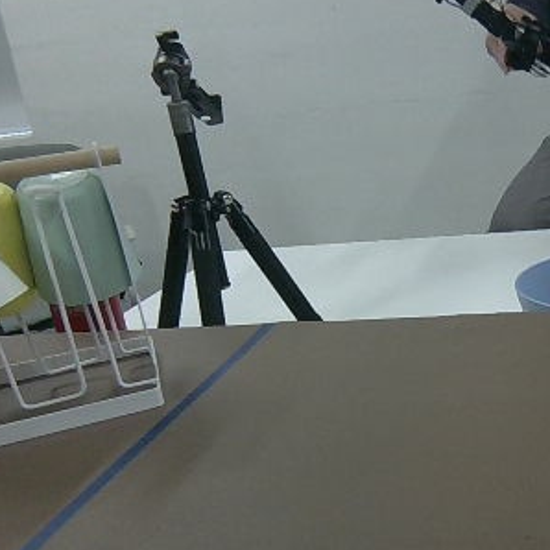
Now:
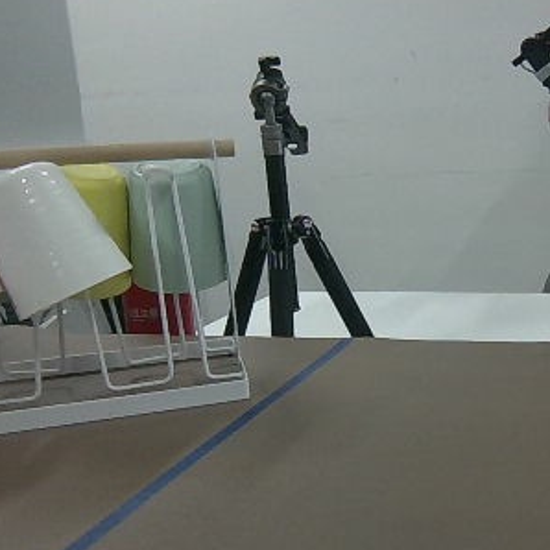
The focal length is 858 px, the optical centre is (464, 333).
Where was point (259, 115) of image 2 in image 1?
[165, 91]
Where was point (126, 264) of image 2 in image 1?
[21, 287]
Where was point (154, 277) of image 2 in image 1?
[54, 293]
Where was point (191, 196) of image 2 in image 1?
[80, 208]
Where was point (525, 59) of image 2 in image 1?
out of view
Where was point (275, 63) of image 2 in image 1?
[174, 37]
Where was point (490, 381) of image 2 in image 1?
[399, 367]
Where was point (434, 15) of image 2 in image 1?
out of view
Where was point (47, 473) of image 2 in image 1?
out of view
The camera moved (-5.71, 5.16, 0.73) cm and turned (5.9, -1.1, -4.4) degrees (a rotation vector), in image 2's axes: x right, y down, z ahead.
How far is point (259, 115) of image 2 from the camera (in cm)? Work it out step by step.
Match in image 1: (165, 91)
Lens distortion: small
With the camera's turn undone = (165, 91) rotated by (-5.9, 1.1, 4.4) degrees = (206, 164)
Disparity in x = 206 - 259 = -53 px
Pixels from centre = 206 - 464 = -258 px
Depth = (focal length × move right - pixels from centre × move ahead) / disparity = (858 × (-5.71) - (-258) × 0.73) / (-53) = (-4899.18 - (-188.34)) / (-53) = -4710.84 / (-53) = 88.9 cm
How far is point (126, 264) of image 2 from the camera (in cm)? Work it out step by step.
Match in image 1: (21, 287)
Lens distortion: small
With the camera's turn undone = (21, 287) rotated by (-5.9, 1.1, 4.4) degrees = (44, 343)
Disparity in x = 44 - 126 = -82 px
Pixels from centre = 44 - 464 = -420 px
Depth = (focal length × move right - pixels from centre × move ahead) / disparity = (858 × (-5.71) - (-420) × 0.73) / (-82) = (-4899.18 - (-306.6)) / (-82) = -4592.58 / (-82) = 56.0 cm
